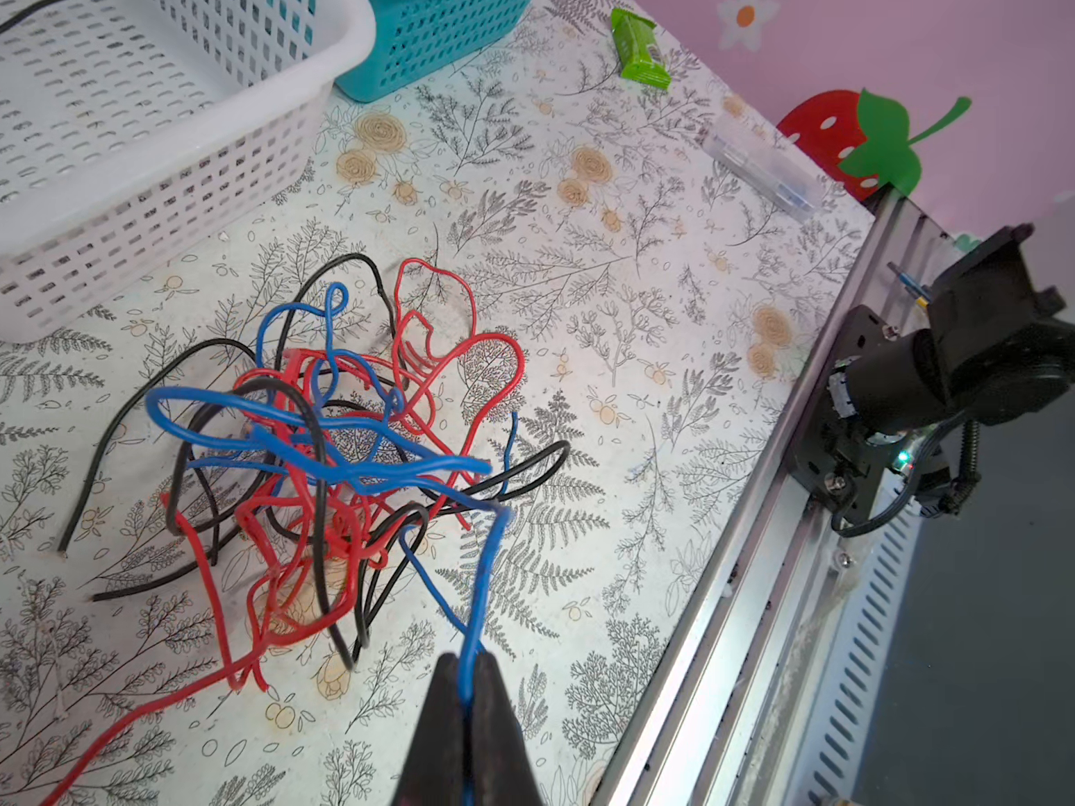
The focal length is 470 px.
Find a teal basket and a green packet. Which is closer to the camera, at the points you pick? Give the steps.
Teal basket: pixel (444, 14), depth: about 32.5 cm
Green packet: pixel (634, 29), depth: about 45.9 cm
Comparison: 32.5 < 45.9
Closer: teal basket
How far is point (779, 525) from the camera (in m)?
0.33
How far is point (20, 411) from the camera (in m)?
0.23
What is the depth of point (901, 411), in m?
0.33
